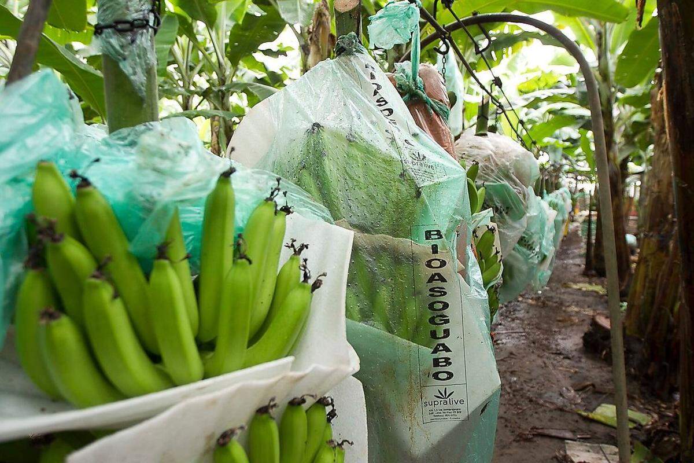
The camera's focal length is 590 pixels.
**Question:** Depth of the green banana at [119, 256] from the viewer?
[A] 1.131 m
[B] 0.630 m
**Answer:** [B]

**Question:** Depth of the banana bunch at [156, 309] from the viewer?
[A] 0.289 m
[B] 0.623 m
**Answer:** [B]

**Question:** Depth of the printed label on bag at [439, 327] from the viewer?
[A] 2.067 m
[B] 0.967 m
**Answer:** [B]

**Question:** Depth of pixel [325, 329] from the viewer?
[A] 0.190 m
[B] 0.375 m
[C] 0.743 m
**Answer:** [C]

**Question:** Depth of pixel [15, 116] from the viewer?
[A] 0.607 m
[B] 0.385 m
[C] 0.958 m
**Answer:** [A]

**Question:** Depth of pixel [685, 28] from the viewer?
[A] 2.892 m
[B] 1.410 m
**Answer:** [B]

